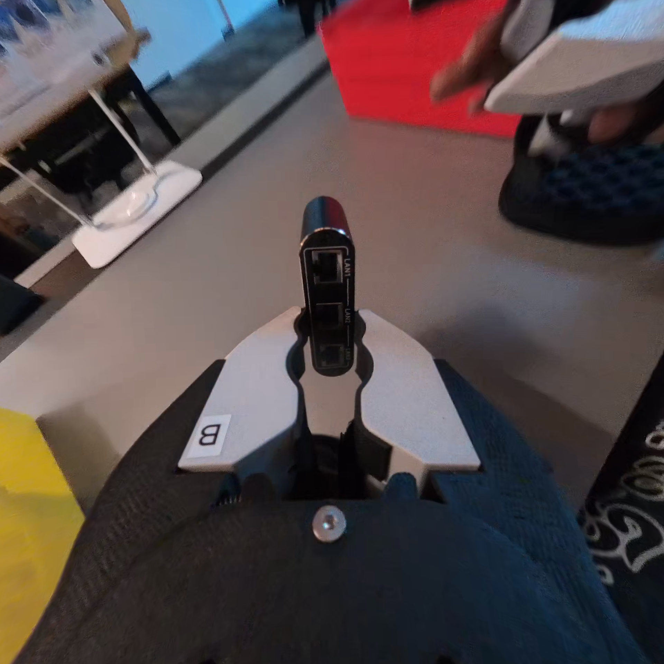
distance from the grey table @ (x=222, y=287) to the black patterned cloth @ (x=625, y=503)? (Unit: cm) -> About 36.2 centimeters
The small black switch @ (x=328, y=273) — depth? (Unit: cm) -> About 11.2 centimeters
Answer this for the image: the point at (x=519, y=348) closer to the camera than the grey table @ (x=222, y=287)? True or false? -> True
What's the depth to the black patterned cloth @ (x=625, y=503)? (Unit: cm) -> About 15.2 centimeters
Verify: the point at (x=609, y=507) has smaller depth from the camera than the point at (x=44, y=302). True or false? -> True
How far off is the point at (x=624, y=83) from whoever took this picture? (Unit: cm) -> About 9.0 centimeters
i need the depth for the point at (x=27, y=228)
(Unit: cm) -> About 189.1 centimeters
